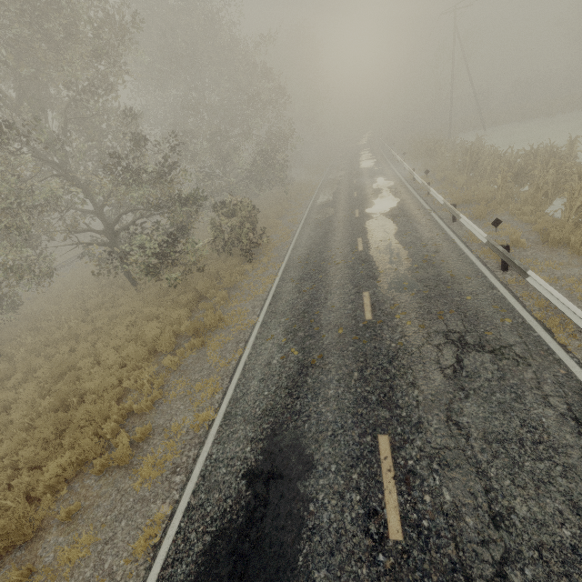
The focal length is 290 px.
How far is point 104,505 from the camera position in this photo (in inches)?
229

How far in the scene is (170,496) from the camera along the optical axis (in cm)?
556

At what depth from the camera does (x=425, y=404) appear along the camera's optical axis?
18.2 feet

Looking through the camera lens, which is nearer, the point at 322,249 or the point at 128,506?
the point at 128,506

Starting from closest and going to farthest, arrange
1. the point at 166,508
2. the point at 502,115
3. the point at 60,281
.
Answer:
the point at 166,508
the point at 60,281
the point at 502,115

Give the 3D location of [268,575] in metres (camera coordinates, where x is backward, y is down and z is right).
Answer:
(-3.99, 3.90, -0.31)

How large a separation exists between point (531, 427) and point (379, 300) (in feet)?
15.6

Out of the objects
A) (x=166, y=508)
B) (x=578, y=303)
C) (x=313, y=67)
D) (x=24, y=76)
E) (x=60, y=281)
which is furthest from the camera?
(x=313, y=67)

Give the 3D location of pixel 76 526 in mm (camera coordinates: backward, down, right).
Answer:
(-5582, 4527, -4108)

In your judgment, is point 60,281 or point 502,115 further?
point 502,115

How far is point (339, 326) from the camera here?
27.3ft

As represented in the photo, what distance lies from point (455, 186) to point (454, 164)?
313 cm

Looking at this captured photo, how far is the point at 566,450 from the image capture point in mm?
4348

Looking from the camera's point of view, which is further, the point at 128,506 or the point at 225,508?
the point at 128,506

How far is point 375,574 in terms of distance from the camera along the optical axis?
3.69 m

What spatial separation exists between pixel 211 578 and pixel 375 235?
502 inches

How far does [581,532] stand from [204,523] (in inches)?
206

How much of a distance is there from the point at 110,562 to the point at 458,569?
5.38m

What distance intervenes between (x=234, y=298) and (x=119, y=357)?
4855 mm

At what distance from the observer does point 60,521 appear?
5773 millimetres

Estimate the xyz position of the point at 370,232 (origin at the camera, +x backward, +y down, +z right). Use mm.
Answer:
(-14148, -2852, 3869)
